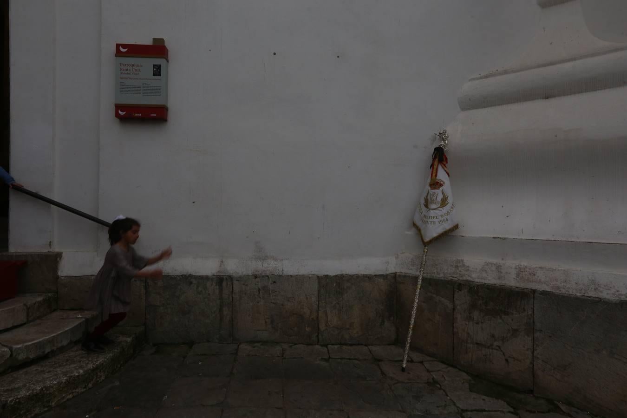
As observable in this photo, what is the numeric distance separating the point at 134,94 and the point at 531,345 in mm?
4540

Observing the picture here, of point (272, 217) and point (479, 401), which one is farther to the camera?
point (272, 217)

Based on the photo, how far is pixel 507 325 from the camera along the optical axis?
3400 mm

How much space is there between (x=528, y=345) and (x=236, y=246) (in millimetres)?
2961

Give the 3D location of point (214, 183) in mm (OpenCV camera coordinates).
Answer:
(-1074, -275, 4074)

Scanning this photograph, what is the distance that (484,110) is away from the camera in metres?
3.85

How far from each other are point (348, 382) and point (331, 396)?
0.94 ft

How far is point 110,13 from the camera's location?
13.0 feet

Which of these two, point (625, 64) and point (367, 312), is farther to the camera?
point (367, 312)

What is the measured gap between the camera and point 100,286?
10.9 ft

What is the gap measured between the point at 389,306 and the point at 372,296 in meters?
0.23

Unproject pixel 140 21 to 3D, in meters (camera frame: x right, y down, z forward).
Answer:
(-1.85, -2.00, 3.99)

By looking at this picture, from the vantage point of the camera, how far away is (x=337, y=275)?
4.11m

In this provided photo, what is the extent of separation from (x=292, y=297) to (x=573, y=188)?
2893 millimetres

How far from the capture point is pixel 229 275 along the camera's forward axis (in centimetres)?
405

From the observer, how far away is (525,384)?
3.31 metres

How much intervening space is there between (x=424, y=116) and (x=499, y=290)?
1.93 meters

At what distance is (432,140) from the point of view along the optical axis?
4051mm

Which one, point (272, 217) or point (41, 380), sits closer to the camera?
point (41, 380)

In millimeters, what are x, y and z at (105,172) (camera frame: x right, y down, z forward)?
(-2206, -387, 3975)

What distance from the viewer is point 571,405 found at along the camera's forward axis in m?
3.09
